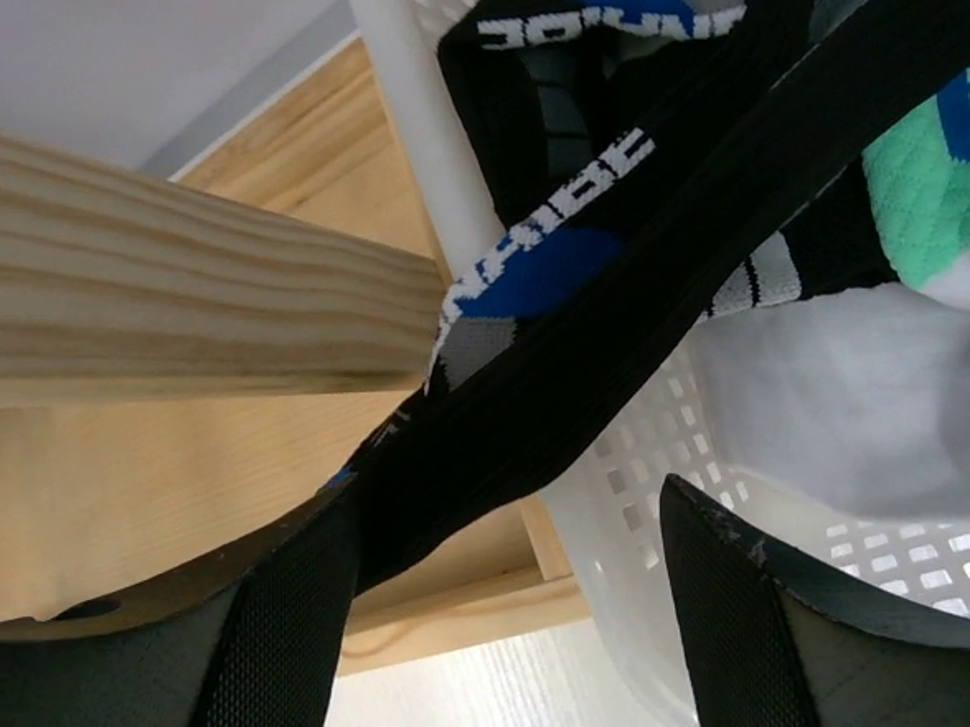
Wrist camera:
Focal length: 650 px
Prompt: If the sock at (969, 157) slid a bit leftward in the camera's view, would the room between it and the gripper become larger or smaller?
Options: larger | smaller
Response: smaller

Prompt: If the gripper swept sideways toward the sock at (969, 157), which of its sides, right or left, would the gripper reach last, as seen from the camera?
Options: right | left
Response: right

